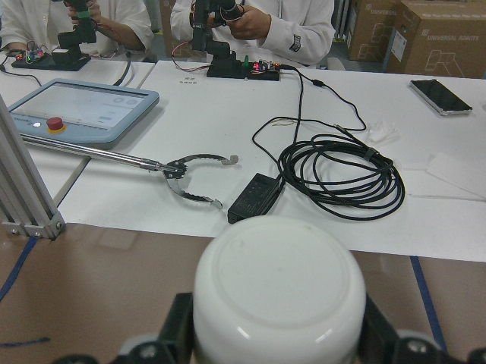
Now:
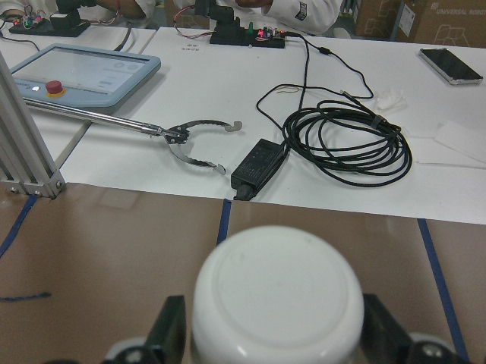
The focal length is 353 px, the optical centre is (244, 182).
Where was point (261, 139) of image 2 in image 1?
[257, 174]
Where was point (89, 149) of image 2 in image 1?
[88, 185]
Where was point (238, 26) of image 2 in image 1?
[234, 60]
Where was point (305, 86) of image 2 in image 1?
[300, 119]
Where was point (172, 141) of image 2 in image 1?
[170, 176]
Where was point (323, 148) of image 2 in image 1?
[317, 181]
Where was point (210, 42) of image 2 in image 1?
[207, 75]
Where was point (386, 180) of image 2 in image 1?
[380, 214]
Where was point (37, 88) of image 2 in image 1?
[38, 124]
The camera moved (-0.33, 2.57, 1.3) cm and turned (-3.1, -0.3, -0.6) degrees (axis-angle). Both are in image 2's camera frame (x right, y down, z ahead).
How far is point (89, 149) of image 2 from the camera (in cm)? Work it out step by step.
Same point in image 1: (88, 185)
Lens distortion: small
Corrected for the turn = (88, 185) rotated by (3.1, 0.3, 0.6) degrees = (90, 164)
Disparity in y = 164 − 149 = 15 px
Pixels from centre = 164 − 182 = -18 px
Depth = (focal length × move down − pixels from centre × move ahead) ÷ disparity = (353 × 2.57 − (-18) × 1.3) ÷ 15 = (907.21 − (-23.4)) ÷ 15 = 930.61 ÷ 15 = 62.0 cm
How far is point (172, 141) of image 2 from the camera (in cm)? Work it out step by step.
Same point in image 1: (170, 176)
Lens distortion: small
Corrected for the turn = (170, 176) rotated by (3.1, 0.3, 0.6) degrees = (172, 156)
Disparity in y = 156 − 141 = 15 px
Pixels from centre = 156 − 182 = -26 px
Depth = (focal length × move down − pixels from centre × move ahead) ÷ disparity = (353 × 2.57 − (-26) × 1.3) ÷ 15 = (907.21 − (-33.8)) ÷ 15 = 941.01 ÷ 15 = 62.7 cm
